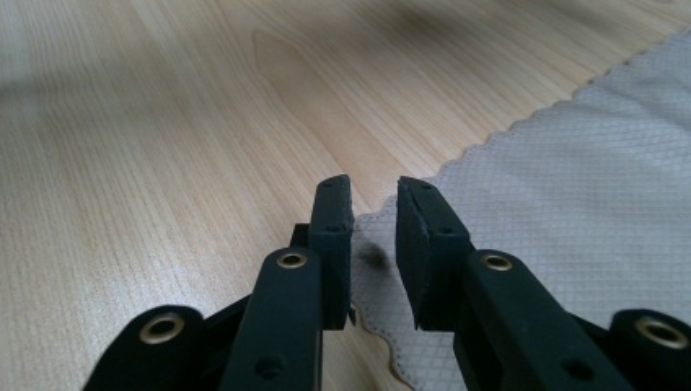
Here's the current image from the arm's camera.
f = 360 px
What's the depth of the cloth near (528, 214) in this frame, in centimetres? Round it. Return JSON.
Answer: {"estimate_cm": 13}
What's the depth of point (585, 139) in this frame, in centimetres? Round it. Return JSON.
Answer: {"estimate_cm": 15}
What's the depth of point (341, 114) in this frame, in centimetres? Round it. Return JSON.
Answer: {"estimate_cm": 15}
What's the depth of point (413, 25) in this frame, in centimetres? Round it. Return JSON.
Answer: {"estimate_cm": 19}
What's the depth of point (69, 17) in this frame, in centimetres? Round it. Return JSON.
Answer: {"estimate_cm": 18}
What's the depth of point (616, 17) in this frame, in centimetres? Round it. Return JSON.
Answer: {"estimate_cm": 20}
